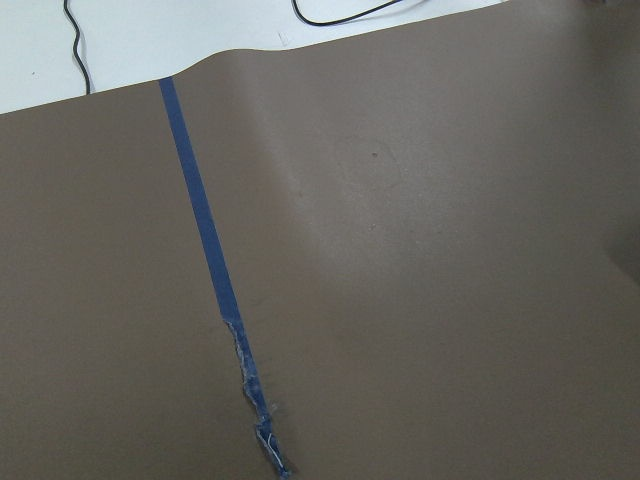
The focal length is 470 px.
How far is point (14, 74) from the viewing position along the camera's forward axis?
1.603ft

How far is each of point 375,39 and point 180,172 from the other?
192 mm

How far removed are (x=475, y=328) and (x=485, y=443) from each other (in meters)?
0.060

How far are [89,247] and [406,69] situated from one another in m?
0.260

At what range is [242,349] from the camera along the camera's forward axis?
0.255 m

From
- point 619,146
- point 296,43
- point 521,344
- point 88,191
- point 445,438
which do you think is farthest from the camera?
point 296,43

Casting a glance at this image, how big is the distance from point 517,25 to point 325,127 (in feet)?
0.649

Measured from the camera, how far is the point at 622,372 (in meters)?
0.253

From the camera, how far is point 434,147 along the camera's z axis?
0.324 m

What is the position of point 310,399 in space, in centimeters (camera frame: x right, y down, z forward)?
(-0.5, 8.2, 24.3)

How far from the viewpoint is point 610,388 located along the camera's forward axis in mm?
249

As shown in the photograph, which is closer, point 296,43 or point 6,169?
point 6,169

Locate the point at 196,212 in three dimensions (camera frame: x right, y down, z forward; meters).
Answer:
(-0.078, -0.019, 0.294)

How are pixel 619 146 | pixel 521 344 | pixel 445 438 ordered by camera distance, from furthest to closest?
1. pixel 619 146
2. pixel 521 344
3. pixel 445 438

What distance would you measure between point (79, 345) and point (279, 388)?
0.369ft

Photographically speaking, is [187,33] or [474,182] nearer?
[474,182]

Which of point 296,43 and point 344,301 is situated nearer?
point 344,301

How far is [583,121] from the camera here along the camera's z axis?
0.339 m

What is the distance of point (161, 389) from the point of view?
9.61 inches

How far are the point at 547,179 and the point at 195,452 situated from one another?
27.3 cm

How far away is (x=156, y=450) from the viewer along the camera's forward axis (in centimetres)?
23.0

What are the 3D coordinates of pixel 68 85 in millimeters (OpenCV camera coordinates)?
(-263, -164, 484)

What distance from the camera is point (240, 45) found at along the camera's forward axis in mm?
522
